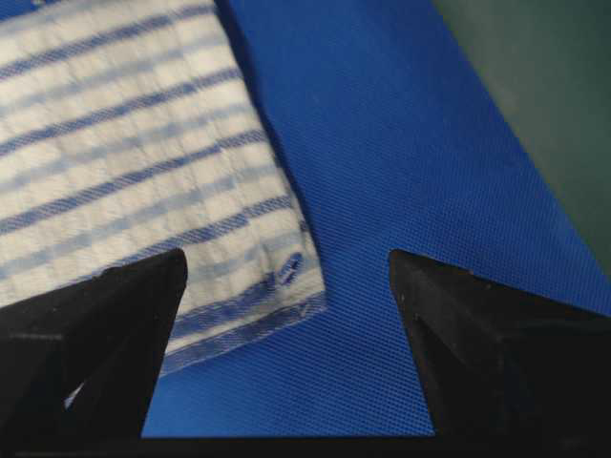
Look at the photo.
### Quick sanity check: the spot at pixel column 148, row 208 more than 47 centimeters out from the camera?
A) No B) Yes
A

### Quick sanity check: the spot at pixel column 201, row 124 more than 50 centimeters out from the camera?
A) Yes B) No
B

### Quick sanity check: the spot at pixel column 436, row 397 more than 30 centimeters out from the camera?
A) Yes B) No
B

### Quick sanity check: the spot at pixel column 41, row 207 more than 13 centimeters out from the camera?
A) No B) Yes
B

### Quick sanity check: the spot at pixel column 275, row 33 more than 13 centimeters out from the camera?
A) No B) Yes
B

